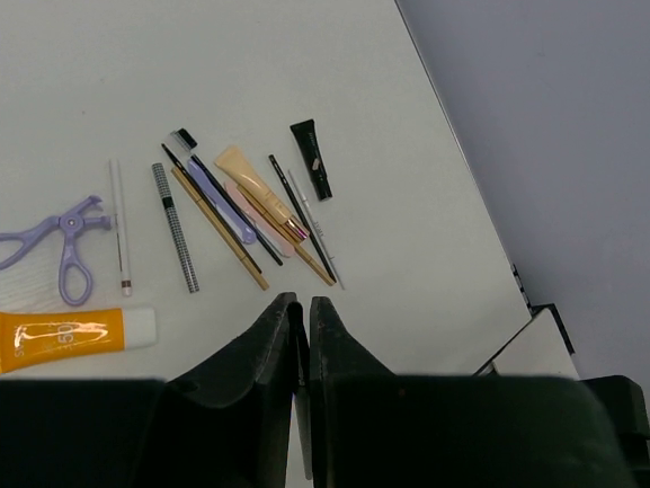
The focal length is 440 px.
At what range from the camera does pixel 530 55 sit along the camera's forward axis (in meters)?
0.632

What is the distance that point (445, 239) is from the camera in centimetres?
63.4

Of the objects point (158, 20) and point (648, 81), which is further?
point (648, 81)

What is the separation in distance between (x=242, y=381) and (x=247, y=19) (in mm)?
542

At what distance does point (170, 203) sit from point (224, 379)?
370 millimetres

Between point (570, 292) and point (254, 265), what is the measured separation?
52.7cm

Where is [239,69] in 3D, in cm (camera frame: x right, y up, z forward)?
(-9.8, 19.9, 50.5)

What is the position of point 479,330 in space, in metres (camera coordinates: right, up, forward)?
(0.222, -0.125, 0.630)

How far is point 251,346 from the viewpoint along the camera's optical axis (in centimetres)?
9.7

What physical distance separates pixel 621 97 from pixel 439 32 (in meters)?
0.291

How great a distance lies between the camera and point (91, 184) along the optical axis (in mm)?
389

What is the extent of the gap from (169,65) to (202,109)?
54 mm

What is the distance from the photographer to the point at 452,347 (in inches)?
23.27

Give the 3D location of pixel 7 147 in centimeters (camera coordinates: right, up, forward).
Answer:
(-26.2, 8.0, 35.9)

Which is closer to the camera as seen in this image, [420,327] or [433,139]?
[420,327]

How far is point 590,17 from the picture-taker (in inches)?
22.28

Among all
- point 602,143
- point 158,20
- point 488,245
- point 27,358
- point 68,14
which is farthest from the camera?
point 488,245

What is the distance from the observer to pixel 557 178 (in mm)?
657

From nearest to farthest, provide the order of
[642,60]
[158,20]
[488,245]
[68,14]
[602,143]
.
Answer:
[68,14], [158,20], [642,60], [602,143], [488,245]

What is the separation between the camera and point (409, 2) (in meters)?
0.738

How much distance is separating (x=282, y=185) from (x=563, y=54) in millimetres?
431

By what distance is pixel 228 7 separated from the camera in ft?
1.693

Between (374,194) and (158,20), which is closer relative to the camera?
(158,20)
